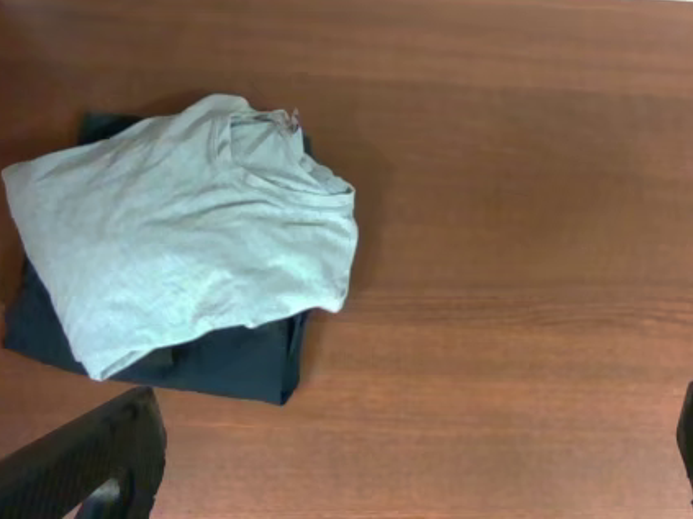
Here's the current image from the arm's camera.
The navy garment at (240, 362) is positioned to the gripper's left.
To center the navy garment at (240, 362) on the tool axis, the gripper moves 15.6 cm left and 22.7 cm down.
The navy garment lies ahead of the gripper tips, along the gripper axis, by 27.7 cm.
